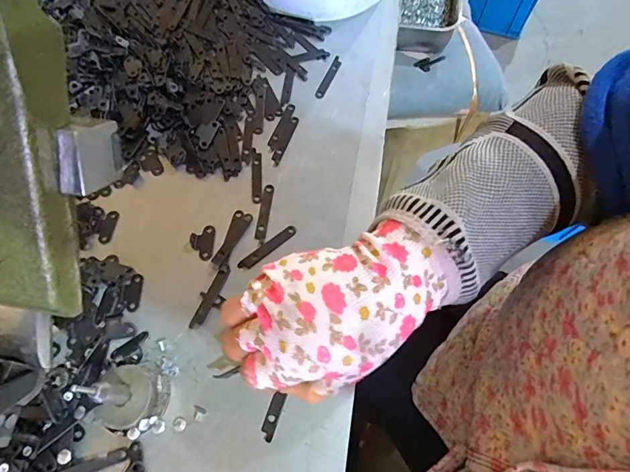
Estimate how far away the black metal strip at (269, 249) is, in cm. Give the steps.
Opposite edges: (239, 268), (294, 227)
Actual size ≈ 5.5 cm
Size in pixels = sqrt((294 - 239)^2 + (268 - 227)^2) = 69 px
Focal length ≈ 420 px
Depth = focal length * actual size / size in pixels = 420 * 5.5 / 69 = 33.5 cm
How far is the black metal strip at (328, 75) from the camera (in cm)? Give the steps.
Opposite edges: (339, 57), (316, 98)
Actual size ≈ 4.6 cm
Size in pixels = sqrt((339 - 316)^2 + (98 - 57)^2) = 47 px
Depth = focal length * actual size / size in pixels = 420 * 4.6 / 47 = 41.1 cm
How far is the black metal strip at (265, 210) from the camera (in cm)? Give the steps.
Opposite edges: (269, 184), (259, 243)
Actual size ≈ 4.9 cm
Size in pixels = sqrt((269 - 259)^2 + (243 - 184)^2) = 60 px
Depth = focal length * actual size / size in pixels = 420 * 4.9 / 60 = 34.3 cm
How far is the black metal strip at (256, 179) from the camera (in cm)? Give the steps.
Opposite edges: (255, 149), (256, 203)
Actual size ≈ 4.7 cm
Size in pixels = sqrt((256 - 255)^2 + (203 - 149)^2) = 54 px
Depth = focal length * actual size / size in pixels = 420 * 4.7 / 54 = 36.6 cm
